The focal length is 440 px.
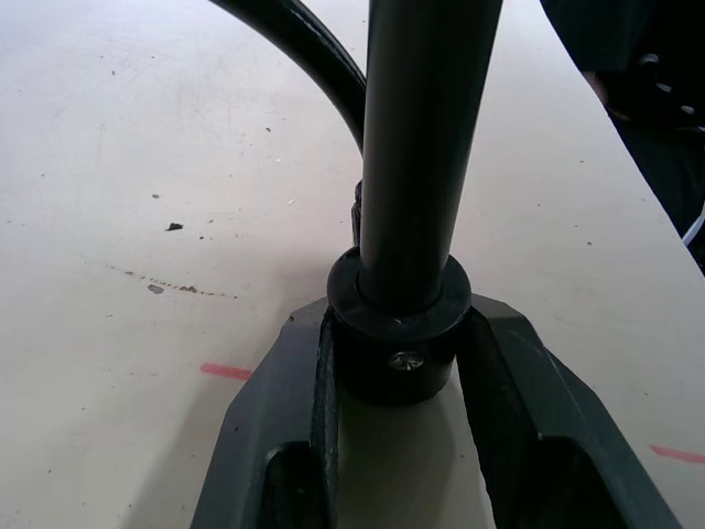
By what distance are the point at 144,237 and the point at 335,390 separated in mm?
77

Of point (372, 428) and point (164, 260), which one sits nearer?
point (372, 428)

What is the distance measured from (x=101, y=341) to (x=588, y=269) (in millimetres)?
134

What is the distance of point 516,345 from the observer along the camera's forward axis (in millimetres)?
71

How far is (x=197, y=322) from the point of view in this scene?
0.11m

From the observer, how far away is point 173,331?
0.345ft

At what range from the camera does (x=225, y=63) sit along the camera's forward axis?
19.4 centimetres

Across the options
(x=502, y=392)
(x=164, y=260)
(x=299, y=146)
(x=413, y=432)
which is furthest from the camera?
(x=299, y=146)

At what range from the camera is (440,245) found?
0.07 metres

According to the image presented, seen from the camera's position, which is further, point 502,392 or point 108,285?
point 108,285

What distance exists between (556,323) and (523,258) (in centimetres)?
2.4

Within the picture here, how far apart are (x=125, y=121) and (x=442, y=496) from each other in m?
0.16

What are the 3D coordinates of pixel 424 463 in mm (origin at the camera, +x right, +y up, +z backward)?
(14, -41, -89)

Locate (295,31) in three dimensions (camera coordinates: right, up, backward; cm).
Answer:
(-0.9, 3.7, -6.9)

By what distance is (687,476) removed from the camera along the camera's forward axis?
91mm

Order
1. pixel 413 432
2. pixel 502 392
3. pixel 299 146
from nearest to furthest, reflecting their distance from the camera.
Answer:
pixel 502 392 < pixel 413 432 < pixel 299 146

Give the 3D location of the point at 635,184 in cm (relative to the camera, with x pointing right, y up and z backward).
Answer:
(10.6, 3.0, -16.2)

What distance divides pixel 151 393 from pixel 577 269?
0.12m

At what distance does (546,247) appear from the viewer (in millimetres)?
136

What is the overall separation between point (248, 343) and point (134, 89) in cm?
13.3

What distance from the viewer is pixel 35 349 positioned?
0.325 feet

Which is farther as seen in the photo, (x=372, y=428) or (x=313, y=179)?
(x=313, y=179)

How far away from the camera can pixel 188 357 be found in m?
0.10
